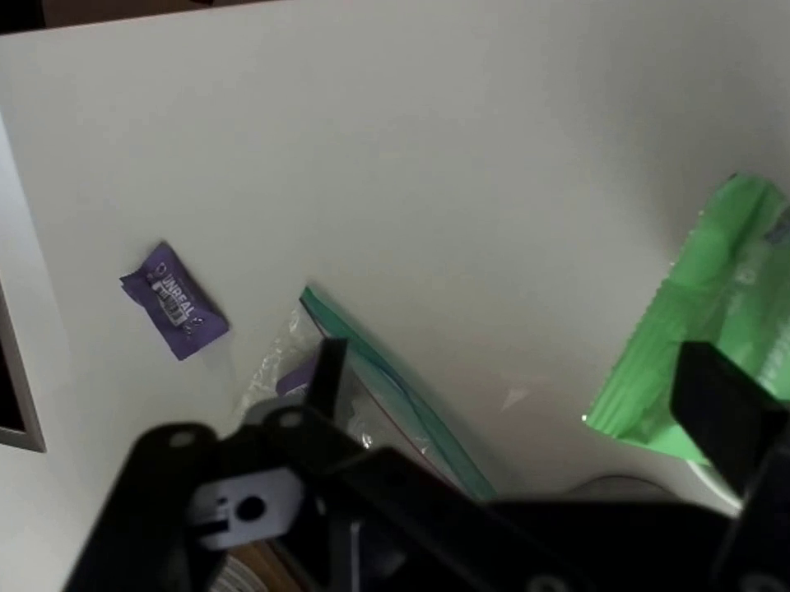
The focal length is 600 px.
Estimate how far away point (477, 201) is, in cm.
32.1
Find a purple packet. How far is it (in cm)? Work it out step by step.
Pixel: (160, 286)
Edges: (143, 263), (205, 344)
Apparent size = sqrt((205 - 143)^2 + (344 - 263)^2) = 102 px
True size ≈ 7.0 cm
Depth = focal length * true size / apparent size = 600 * 7.0 / 102 = 41.2 cm
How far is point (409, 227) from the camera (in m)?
0.340
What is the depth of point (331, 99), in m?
0.334
